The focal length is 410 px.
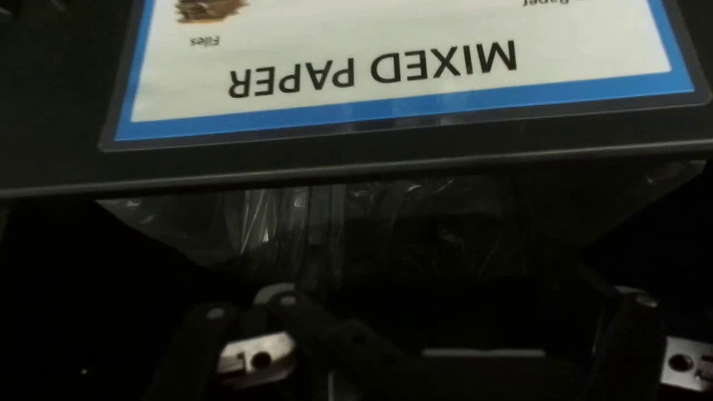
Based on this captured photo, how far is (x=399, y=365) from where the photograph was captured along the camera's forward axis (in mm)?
83

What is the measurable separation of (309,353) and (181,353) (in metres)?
0.029

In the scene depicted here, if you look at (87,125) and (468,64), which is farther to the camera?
(87,125)

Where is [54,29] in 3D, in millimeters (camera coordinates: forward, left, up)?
(252, 187, 107)

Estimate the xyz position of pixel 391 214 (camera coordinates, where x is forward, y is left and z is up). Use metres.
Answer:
(0.570, -0.047, -0.017)

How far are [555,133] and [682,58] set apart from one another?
0.224 feet

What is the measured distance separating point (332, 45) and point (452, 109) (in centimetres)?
7.4

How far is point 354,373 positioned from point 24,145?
0.241 metres

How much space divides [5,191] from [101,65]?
0.279 ft

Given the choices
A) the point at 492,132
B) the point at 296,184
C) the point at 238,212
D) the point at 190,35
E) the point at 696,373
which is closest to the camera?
the point at 696,373

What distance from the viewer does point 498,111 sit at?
7.55 inches

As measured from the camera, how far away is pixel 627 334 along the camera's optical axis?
93mm

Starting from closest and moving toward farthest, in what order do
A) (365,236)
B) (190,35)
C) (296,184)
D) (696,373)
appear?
(696,373)
(296,184)
(190,35)
(365,236)

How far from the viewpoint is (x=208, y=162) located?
0.205 metres

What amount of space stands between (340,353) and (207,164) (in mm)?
147

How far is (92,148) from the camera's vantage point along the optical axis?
0.217 m

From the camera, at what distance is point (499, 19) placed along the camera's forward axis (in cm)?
20.8

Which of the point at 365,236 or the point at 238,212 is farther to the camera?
the point at 365,236

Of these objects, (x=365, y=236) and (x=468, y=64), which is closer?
(x=468, y=64)

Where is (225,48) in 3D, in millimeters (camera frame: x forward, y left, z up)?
(228, 74, 86)

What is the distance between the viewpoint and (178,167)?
206 mm

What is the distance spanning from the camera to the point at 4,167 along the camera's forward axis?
0.221 m

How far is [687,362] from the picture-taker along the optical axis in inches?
4.42
